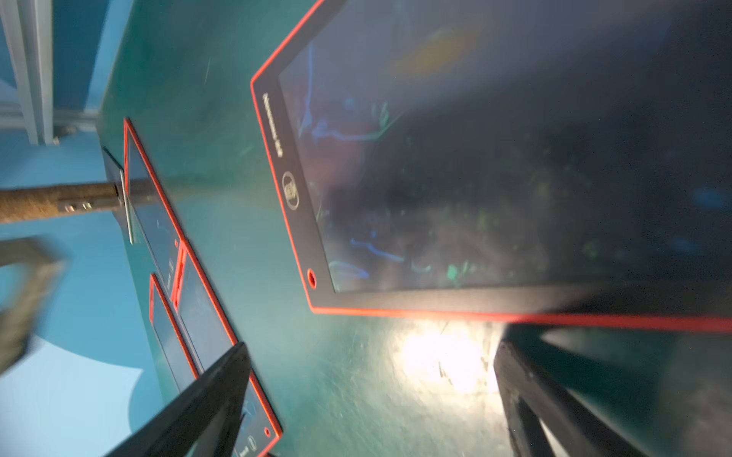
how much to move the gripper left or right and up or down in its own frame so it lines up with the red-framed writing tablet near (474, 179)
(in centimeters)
Move 3.4 cm to the right and 5.8 cm up.

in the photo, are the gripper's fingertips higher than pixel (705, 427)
Yes.

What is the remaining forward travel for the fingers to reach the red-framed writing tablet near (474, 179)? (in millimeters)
The red-framed writing tablet near (474, 179): 27 mm.

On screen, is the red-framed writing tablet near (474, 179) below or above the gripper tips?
In the photo, the red-framed writing tablet near (474, 179) is above the gripper tips.

